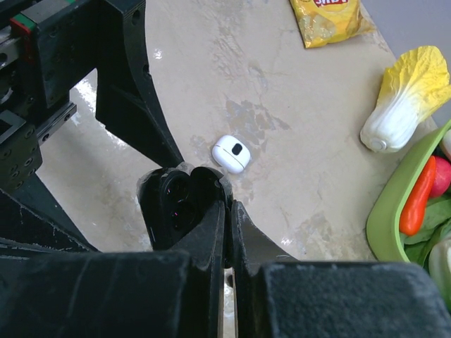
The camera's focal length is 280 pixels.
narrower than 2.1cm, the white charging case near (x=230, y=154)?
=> no
